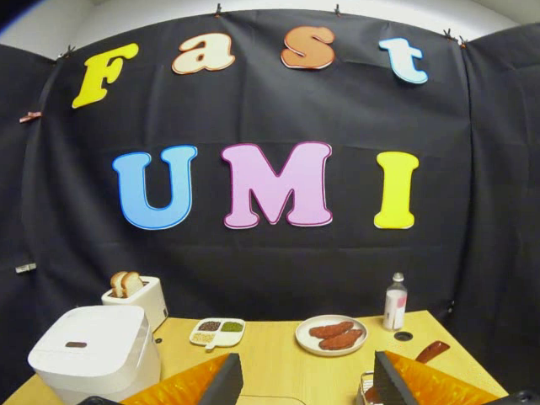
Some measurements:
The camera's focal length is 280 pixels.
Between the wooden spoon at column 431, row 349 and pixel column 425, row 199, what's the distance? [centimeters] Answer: 71.2 cm
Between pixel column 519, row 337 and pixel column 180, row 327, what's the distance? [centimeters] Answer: 115.7 cm
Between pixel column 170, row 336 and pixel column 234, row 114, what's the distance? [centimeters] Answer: 82.1 cm
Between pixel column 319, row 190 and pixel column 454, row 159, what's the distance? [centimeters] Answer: 58.3 cm
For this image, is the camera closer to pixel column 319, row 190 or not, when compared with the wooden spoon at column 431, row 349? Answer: no
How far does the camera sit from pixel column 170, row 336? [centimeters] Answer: 68.5 cm
